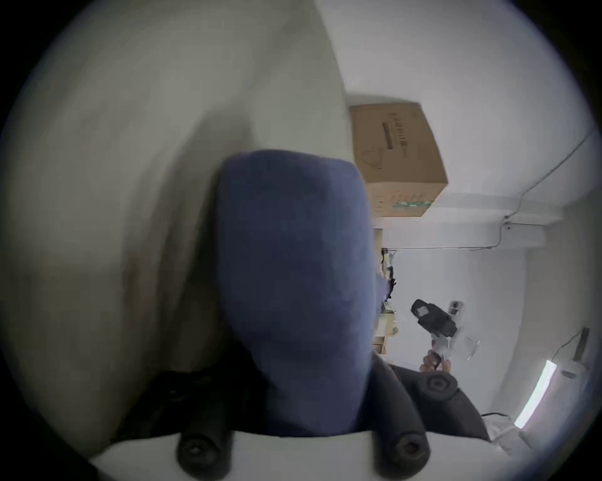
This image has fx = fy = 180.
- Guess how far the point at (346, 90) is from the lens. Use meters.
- I'd estimate 0.775 meters.
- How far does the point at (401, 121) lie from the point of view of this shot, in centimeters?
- That's 79.4 centimeters.
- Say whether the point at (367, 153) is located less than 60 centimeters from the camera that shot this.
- no
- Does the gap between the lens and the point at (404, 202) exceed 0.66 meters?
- yes
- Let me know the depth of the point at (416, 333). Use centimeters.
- That's 266.3 centimeters.
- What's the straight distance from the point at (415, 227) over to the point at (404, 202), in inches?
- roughly 90.7 inches
